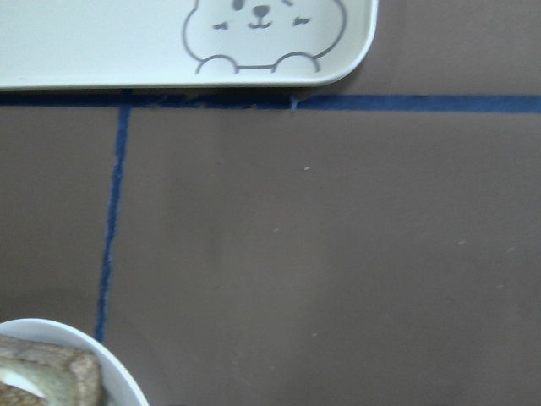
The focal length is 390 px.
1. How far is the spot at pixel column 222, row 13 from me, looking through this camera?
Depth: 27 cm.
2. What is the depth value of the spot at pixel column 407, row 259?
Around 23 cm.
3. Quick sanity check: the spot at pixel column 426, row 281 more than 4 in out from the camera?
yes
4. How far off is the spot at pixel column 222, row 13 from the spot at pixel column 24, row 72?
Just about 18 cm.
